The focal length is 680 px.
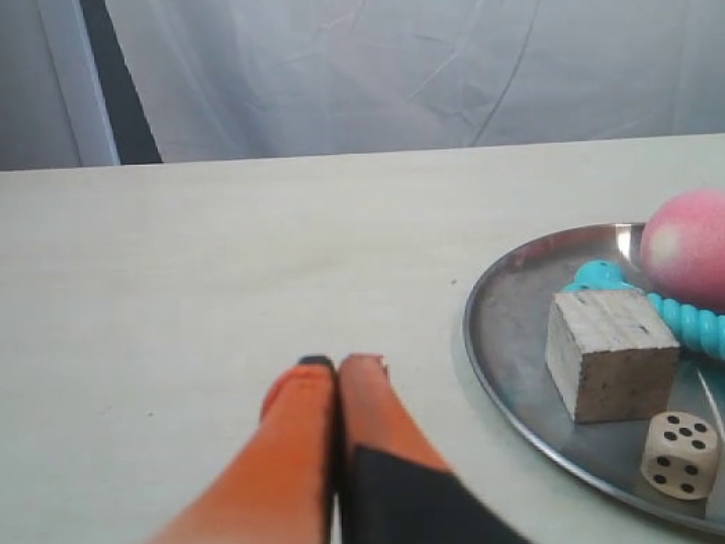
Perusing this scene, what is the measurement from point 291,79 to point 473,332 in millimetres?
492

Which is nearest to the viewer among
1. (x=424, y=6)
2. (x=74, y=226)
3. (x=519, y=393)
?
(x=519, y=393)

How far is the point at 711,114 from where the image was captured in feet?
2.691

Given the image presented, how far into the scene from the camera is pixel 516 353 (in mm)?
430

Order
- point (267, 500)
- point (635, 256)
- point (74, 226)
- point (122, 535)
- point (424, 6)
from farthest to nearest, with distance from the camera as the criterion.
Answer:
1. point (424, 6)
2. point (74, 226)
3. point (635, 256)
4. point (122, 535)
5. point (267, 500)

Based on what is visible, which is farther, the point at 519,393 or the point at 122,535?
the point at 519,393

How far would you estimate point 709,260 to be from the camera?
0.416 m

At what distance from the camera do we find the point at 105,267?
0.537 m

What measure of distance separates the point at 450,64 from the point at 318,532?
781 millimetres

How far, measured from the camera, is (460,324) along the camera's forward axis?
0.458m

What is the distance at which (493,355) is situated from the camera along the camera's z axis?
426 millimetres

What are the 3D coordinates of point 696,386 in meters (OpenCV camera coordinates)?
(0.187, 0.063, 0.400)

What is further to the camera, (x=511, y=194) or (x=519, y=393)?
(x=511, y=194)

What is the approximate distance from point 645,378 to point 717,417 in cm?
5.2

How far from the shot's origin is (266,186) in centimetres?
65.1

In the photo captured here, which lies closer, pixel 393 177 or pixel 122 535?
pixel 122 535

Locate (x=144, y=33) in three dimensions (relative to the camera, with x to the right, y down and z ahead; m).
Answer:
(-0.266, -0.291, 0.808)

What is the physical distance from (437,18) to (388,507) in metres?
0.762

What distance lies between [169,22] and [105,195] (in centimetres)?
27.0

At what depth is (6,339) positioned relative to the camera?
1.527 ft

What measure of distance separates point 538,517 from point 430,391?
0.312 feet

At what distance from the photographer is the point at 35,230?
0.596 m

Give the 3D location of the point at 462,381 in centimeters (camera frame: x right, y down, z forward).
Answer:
(5.9, 6.4, 41.3)
